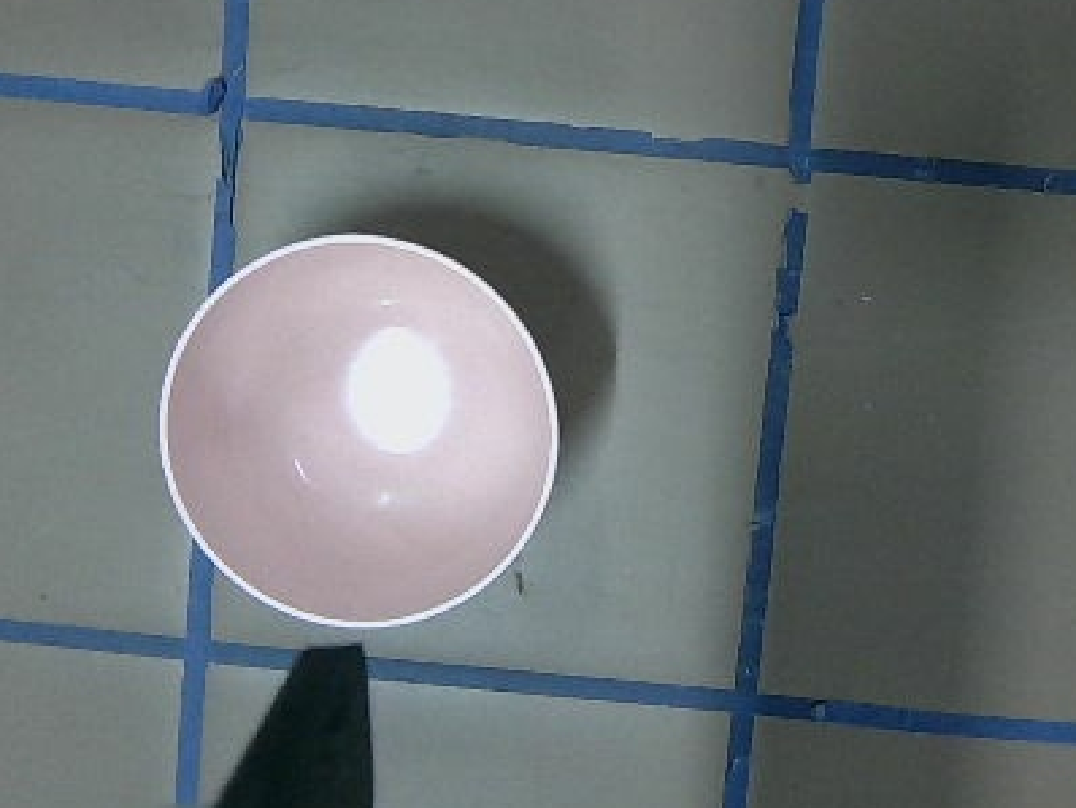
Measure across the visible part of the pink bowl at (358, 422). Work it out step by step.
Actual size ≈ 14.7 cm
Edges: (160, 431), (555, 431)
Size in the image = 555 − 160 = 395 px
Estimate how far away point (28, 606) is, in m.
0.55
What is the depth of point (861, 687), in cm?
54.3
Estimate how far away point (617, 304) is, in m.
0.53
